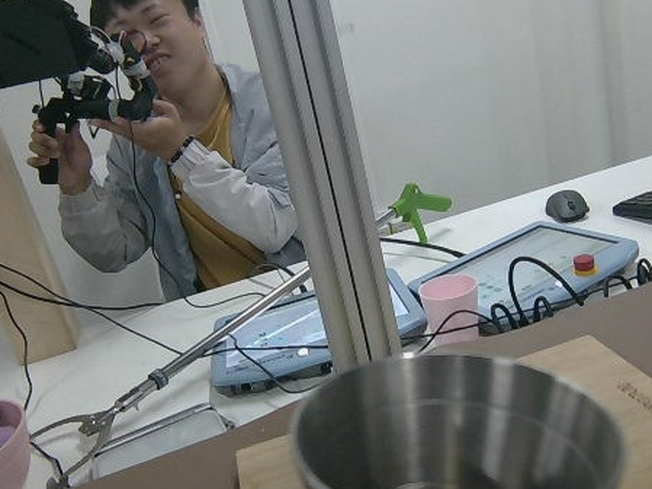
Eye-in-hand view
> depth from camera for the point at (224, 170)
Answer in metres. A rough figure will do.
1.22 m
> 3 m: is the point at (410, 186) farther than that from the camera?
no
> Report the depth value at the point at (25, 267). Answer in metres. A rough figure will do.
1.11 m
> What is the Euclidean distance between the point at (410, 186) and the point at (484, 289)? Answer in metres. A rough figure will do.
0.33 m
